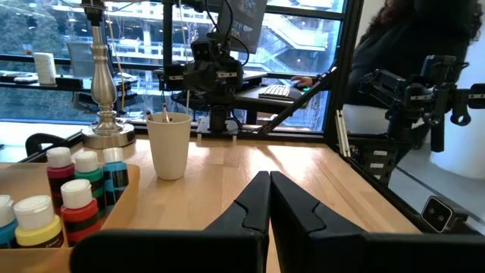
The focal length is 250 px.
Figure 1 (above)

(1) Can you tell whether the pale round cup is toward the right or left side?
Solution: Left
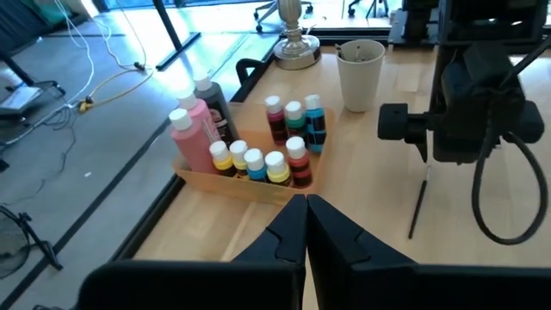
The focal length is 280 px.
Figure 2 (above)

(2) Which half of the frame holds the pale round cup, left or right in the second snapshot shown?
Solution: Right
